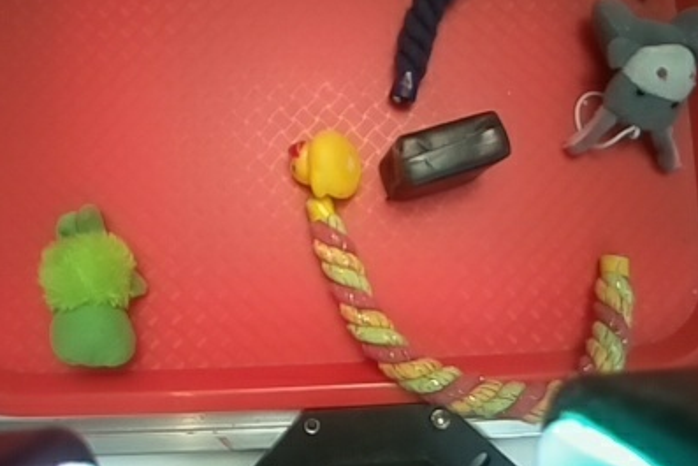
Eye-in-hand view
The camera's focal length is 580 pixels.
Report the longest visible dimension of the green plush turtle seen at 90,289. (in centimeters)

7.6 cm

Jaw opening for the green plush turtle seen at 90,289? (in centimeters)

4.5 cm

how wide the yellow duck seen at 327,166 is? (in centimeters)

3.4 cm

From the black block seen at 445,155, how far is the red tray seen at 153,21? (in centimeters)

16.5 cm

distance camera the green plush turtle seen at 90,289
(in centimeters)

25.5 cm

